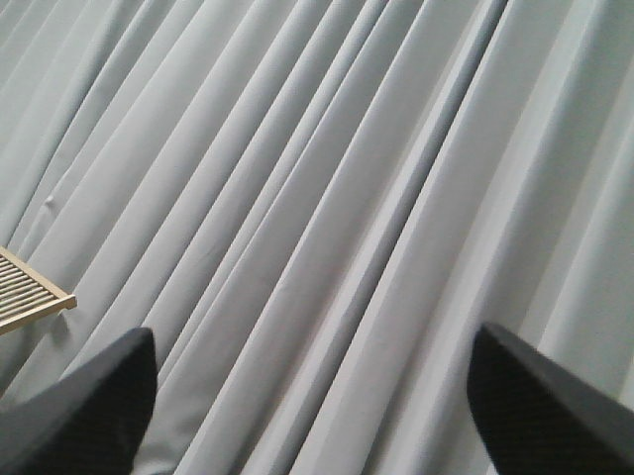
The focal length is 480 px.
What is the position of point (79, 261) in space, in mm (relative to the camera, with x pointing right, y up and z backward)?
(-526, -75, -1066)

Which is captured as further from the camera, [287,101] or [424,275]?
[287,101]

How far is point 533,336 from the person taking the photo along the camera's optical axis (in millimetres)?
658

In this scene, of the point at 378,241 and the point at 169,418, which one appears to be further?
the point at 169,418

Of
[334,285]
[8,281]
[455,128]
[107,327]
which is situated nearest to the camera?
[455,128]

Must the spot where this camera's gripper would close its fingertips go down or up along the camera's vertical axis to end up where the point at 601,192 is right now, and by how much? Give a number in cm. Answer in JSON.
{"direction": "up", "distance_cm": 7.9}

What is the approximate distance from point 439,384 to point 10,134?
1.293 metres

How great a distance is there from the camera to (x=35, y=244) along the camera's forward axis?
116.3 cm

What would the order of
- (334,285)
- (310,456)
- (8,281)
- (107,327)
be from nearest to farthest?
(310,456) < (334,285) < (107,327) < (8,281)

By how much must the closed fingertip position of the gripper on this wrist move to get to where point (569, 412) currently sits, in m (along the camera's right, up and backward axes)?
(0.039, 0.003, 0.040)

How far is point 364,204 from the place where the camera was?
821mm

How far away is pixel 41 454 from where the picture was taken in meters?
0.067

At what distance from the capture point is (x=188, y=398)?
828 millimetres

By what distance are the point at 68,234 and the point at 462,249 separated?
0.852m

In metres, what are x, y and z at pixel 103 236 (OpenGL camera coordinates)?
(-0.477, -0.019, -1.071)

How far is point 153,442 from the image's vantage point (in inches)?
31.69

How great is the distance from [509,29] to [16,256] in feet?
3.780

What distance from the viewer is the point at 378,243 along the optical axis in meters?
0.754

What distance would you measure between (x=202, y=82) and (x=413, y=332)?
0.739 meters

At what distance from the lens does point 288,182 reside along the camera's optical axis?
0.866 meters

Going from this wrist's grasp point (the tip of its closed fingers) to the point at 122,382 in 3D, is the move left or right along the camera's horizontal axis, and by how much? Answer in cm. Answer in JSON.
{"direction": "left", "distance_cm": 3.9}

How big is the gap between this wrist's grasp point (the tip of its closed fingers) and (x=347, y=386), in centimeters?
60.8

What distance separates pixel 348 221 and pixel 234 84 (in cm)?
43.0

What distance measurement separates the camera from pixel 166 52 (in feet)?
3.875

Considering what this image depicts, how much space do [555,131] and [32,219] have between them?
1.175m

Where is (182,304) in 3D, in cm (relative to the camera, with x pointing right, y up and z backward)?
(-25.7, -14.3, -90.5)
